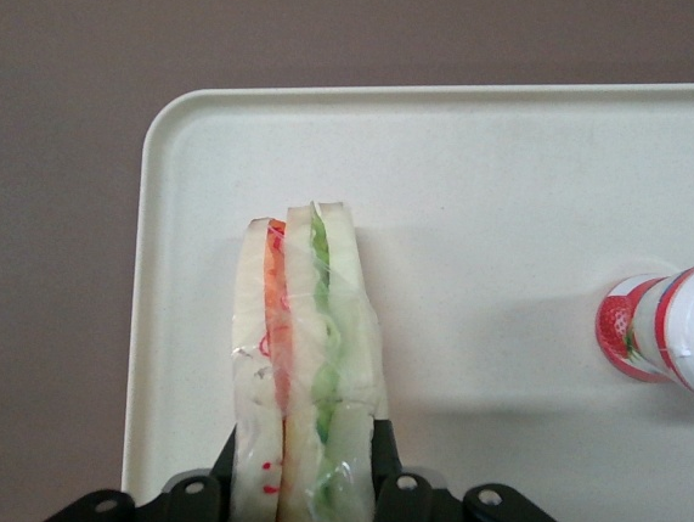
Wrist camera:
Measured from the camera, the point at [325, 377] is 14.5cm away.
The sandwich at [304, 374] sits 14.5cm from the camera.
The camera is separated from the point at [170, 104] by 24.7cm.
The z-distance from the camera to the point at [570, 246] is 23.2cm.
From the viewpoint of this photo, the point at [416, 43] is 25.4cm away.
